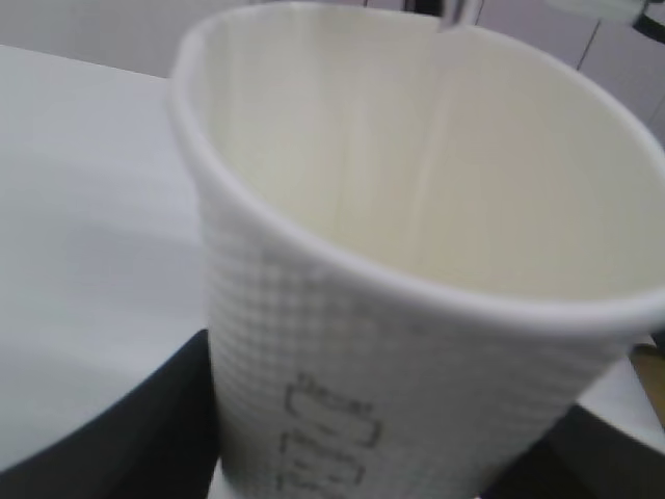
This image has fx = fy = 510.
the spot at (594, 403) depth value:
28.2 centimeters.
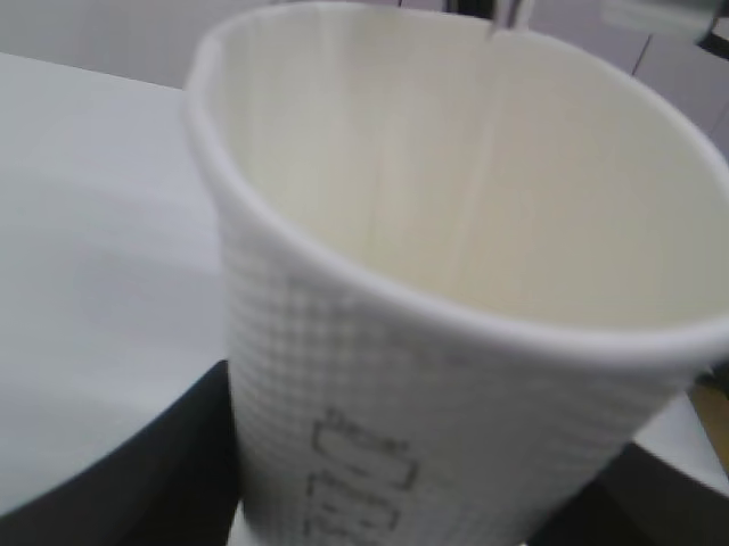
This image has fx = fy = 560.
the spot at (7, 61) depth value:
48.5 centimeters.
